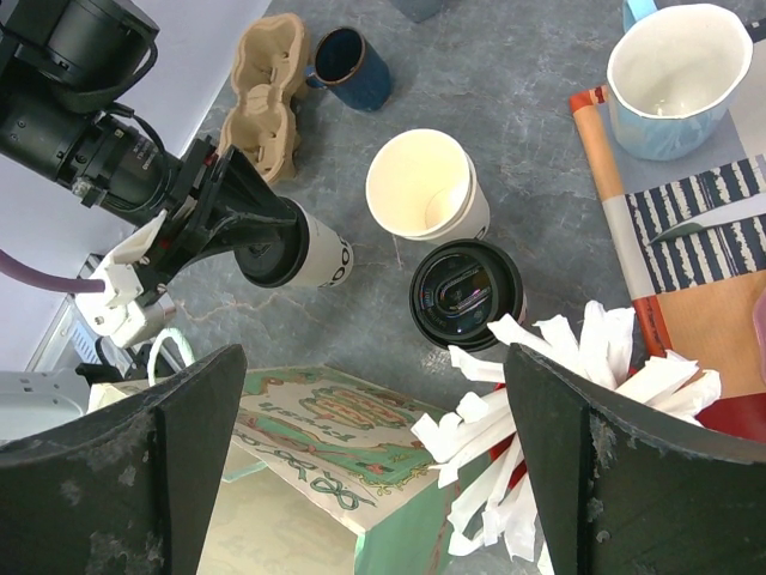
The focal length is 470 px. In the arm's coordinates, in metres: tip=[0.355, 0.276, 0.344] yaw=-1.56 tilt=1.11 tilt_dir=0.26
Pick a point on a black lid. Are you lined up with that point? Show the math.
Black lid: at (467, 284)
Spot straight below the gripper: (483, 363)
Error right in the image: about -0.024 m
Error up in the image: about 0.060 m
Image right, in the arm's axes = (cos(yaw), sin(yaw)) = (cos(-1.56), sin(-1.56)) = (0.011, -1.000)
Image up, in the arm's axes = (-sin(yaw), cos(yaw)) = (1.000, 0.011)
Move = error right * image right + error up * image up = -0.024 * (0.011, -1.000) + 0.060 * (1.000, 0.011) = (0.060, 0.025) m
Goal = tip + move = (0.355, 0.276) + (0.060, 0.025) = (0.415, 0.301) m
Distance to move = sqrt(0.060^2 + 0.025^2) = 0.065 m
Lined up (within 0.02 m)? 0.065 >= 0.02, so no
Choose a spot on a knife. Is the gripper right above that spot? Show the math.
Knife: at (746, 209)
Spot straight below the gripper: (483, 363)
Error right in the image: about 0.180 m
Error up in the image: about 0.123 m
Image right, in the arm's axes = (cos(yaw), sin(yaw)) = (cos(-1.56), sin(-1.56)) = (0.011, -1.000)
Image up, in the arm's axes = (-sin(yaw), cos(yaw)) = (1.000, 0.011)
Move = error right * image right + error up * image up = 0.180 * (0.011, -1.000) + 0.123 * (1.000, 0.011) = (0.125, -0.179) m
Goal = tip + move = (0.355, 0.276) + (0.125, -0.179) = (0.480, 0.097) m
Distance to move = sqrt(0.125^2 + (-0.179)^2) = 0.218 m
Lined up (within 0.02 m)? 0.218 >= 0.02, so no
